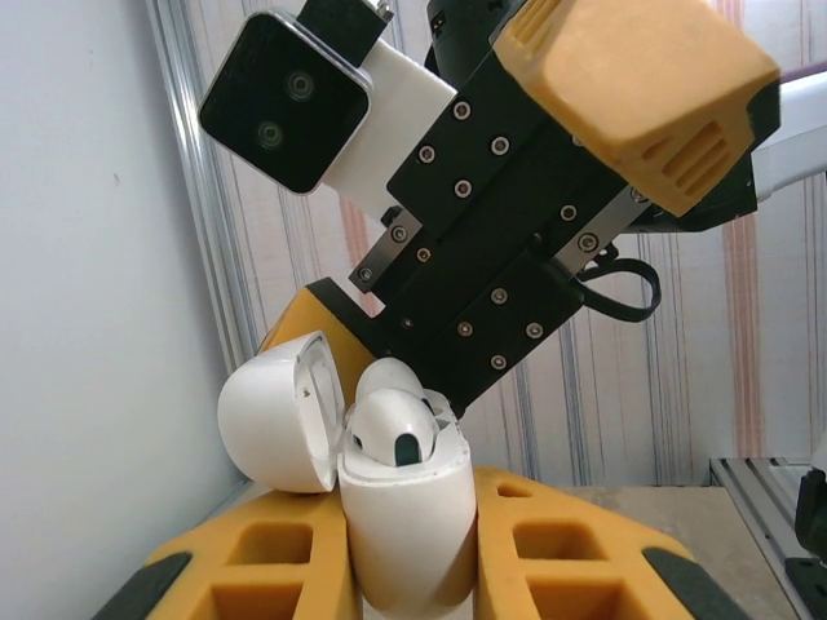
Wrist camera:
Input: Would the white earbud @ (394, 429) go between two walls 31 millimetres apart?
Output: Yes.
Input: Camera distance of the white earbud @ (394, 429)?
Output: 72 millimetres or so.
